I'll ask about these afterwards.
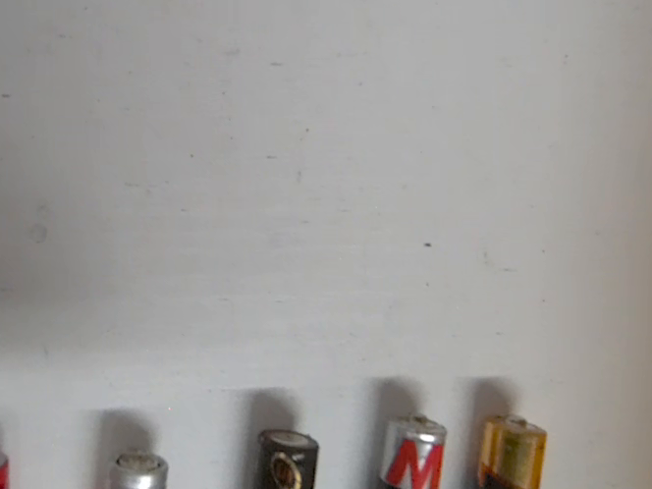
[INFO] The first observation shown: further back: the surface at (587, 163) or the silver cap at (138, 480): surface at (587, 163)
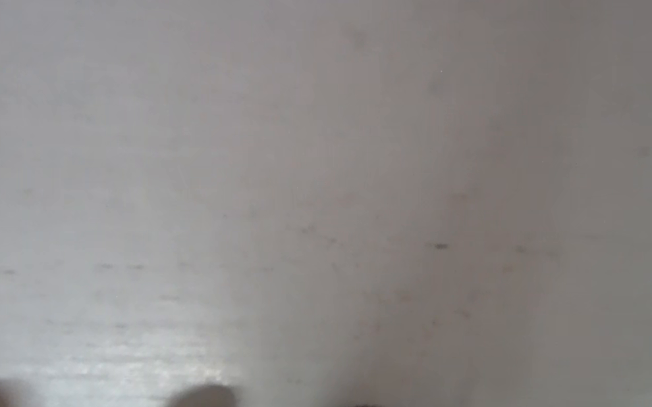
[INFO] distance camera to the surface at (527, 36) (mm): 65
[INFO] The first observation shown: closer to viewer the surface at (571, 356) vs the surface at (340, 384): surface at (340, 384)
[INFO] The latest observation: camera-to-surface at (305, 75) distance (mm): 68
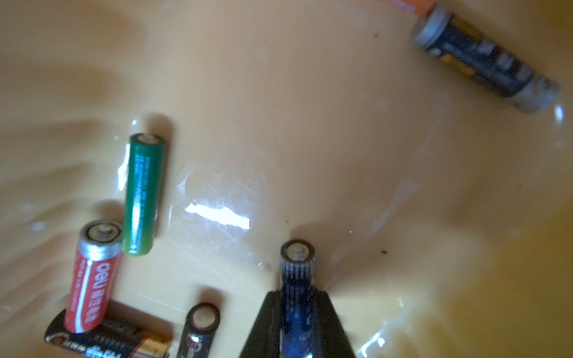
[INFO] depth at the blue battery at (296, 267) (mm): 82
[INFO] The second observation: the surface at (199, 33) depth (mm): 67
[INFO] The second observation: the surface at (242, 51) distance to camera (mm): 68
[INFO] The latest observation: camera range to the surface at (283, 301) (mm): 88
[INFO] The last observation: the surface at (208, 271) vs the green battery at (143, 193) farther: surface at (208, 271)
